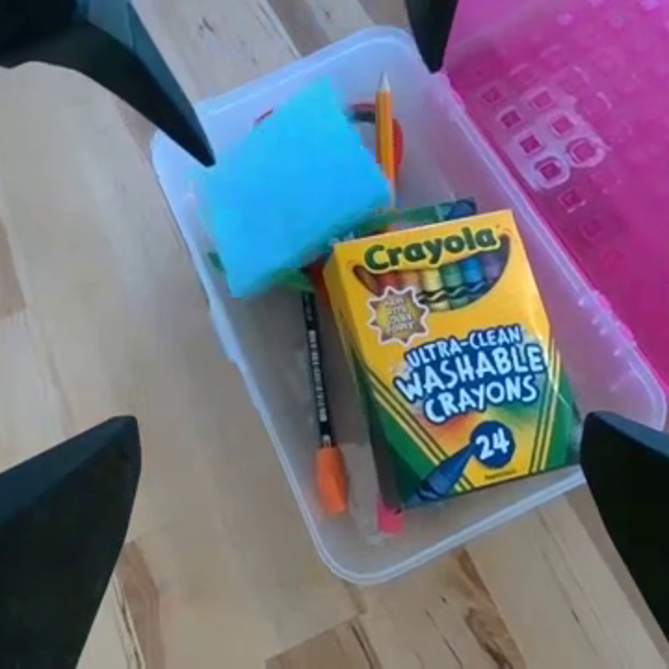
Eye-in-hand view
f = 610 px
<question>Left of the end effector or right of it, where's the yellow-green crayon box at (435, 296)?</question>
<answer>right</answer>
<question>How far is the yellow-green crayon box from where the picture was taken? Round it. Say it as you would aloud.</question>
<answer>nine inches</answer>
